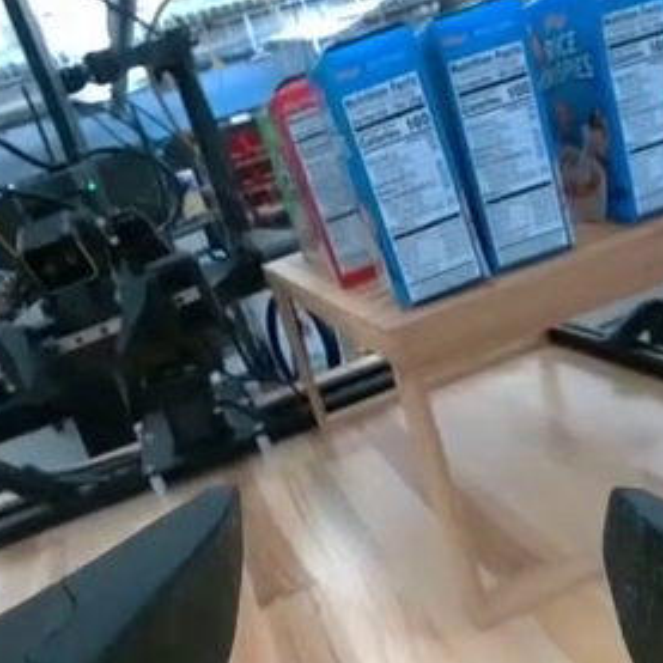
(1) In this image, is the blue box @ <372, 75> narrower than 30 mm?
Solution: nope
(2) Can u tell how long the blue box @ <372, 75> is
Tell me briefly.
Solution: Estimated 121 mm.
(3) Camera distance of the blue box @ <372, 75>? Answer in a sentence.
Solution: It's roughly 348 mm from the lens.
